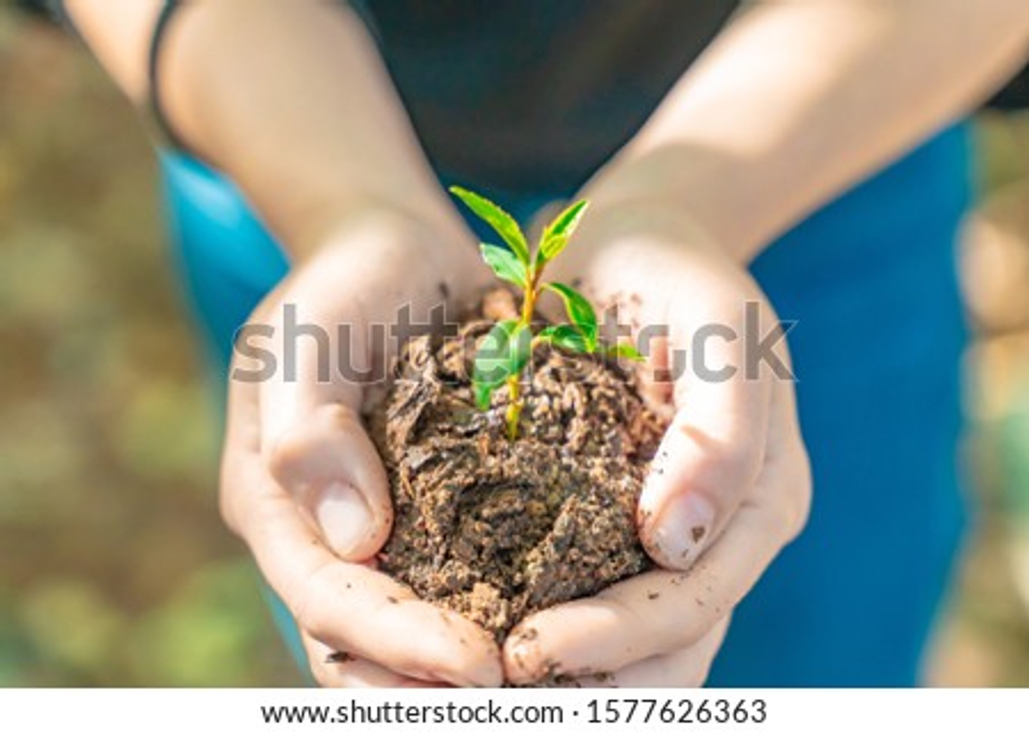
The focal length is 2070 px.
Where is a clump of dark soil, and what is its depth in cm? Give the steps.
Pixel: (506, 488)
Edges: (451, 341), (565, 597)
Span in pixels = √((565 - 451)² + (597 - 341)²) = 280 px
Physical span ≈ 7.7 cm
Distance = focal length · physical span / span in pixels = 2070 · 7.7 / 280 = 56.9 cm
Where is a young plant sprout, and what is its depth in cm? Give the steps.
Pixel: (529, 277)
Edges: (511, 216), (515, 437)
Span in pixels = √((515 - 511)² + (437 - 216)²) = 221 px
Physical span ≈ 6.1 cm
Distance = focal length · physical span / span in pixels = 2070 · 6.1 / 221 = 57.1 cm
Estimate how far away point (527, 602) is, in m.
0.56
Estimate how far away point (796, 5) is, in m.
0.71
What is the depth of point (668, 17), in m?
0.72
